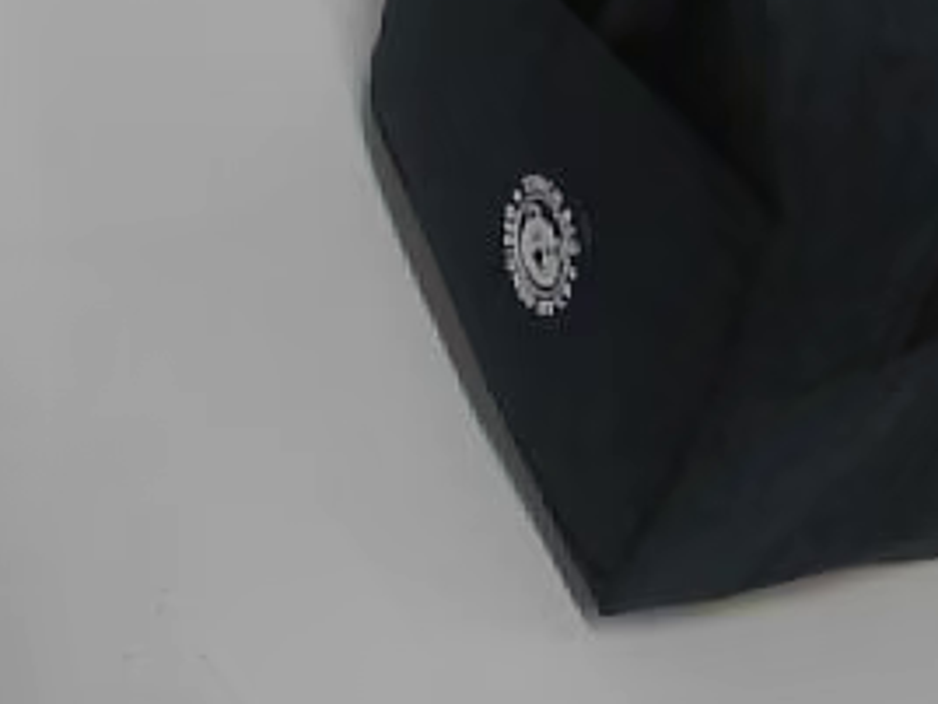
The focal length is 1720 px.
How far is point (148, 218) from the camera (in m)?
0.499
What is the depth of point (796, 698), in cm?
38.3
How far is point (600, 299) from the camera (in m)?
0.367
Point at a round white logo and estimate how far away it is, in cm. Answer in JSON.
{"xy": [537, 225], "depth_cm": 38.8}
